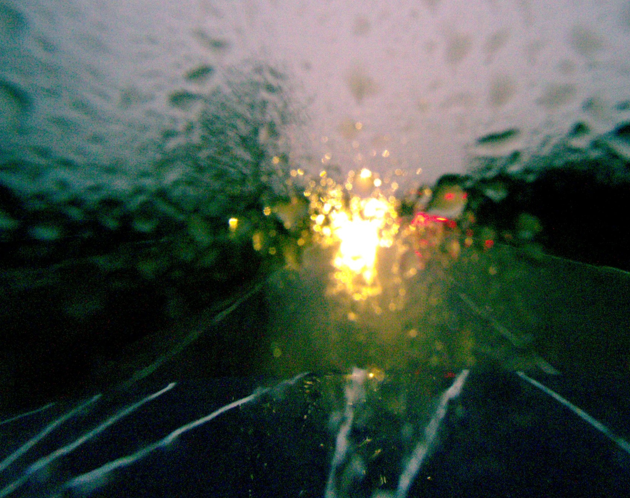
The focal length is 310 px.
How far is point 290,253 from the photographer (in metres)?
13.0

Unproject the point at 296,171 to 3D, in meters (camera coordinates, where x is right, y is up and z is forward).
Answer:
(-1.61, 7.54, 30.32)

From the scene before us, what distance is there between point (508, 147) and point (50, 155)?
34.7 metres

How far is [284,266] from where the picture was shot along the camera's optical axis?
1022 centimetres

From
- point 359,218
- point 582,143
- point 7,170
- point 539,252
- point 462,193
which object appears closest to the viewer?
point 7,170

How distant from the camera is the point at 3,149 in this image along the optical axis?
7537mm

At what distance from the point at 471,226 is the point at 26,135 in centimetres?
2445

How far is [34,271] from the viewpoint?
1874 centimetres

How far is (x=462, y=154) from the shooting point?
25929 mm

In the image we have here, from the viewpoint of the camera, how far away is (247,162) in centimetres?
1921

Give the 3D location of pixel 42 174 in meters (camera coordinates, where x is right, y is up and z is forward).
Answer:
(-5.57, 1.59, 7.31)

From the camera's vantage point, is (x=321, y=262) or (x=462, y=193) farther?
(x=462, y=193)

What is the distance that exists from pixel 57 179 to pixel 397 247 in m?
11.1

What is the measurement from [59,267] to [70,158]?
14.7 metres

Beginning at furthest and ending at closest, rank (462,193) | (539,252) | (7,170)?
(462,193), (539,252), (7,170)

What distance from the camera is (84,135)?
26.7ft

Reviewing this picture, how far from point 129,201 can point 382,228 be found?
20.2 metres

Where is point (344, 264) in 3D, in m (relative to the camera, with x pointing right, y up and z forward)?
(0.99, -0.47, 9.66)

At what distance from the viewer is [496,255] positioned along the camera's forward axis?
996 centimetres

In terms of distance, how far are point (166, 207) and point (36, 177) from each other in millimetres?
3995

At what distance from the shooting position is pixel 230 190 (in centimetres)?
1783

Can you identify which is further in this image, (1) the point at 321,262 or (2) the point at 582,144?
(2) the point at 582,144

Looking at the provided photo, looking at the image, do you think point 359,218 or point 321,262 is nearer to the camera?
point 321,262
